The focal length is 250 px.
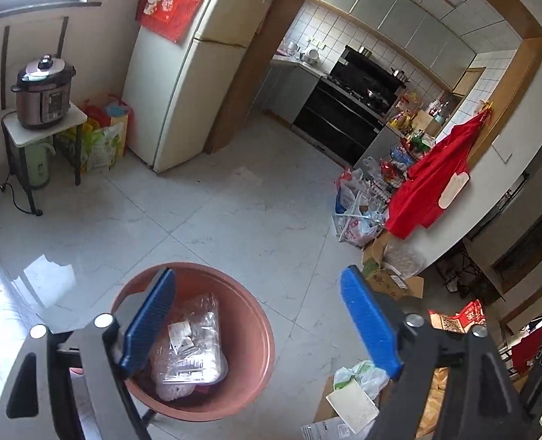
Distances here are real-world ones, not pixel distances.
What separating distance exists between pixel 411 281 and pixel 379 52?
8.913 ft

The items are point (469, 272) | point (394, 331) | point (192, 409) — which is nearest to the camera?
point (394, 331)

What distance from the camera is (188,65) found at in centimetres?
98.8

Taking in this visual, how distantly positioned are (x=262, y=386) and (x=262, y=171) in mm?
1839

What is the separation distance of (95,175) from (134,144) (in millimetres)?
329

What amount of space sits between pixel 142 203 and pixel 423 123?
8.974 feet

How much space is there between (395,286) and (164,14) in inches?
82.22

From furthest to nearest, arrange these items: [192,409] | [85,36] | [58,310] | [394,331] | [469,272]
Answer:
[469,272], [85,36], [58,310], [192,409], [394,331]

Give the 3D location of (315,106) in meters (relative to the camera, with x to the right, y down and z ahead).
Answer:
(0.523, -1.309, 2.691)

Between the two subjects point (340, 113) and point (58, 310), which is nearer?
point (58, 310)

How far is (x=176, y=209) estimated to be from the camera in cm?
135.7

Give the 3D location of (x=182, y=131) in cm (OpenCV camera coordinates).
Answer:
(-51.8, -51.9, 135.8)

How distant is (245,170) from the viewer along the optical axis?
1933mm

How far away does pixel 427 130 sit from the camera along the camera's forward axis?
2094 millimetres

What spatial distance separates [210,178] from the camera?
167.5 cm

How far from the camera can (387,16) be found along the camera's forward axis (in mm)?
1952

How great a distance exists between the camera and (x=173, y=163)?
59.45 inches

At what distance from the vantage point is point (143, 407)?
64.5cm

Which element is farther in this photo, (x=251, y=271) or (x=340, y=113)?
(x=340, y=113)

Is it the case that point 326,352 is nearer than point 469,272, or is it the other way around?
point 326,352

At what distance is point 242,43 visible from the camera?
1190 millimetres

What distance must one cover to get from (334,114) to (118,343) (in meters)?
2.983

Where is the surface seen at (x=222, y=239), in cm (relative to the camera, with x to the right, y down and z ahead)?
(-27.2, 10.7, 139.0)
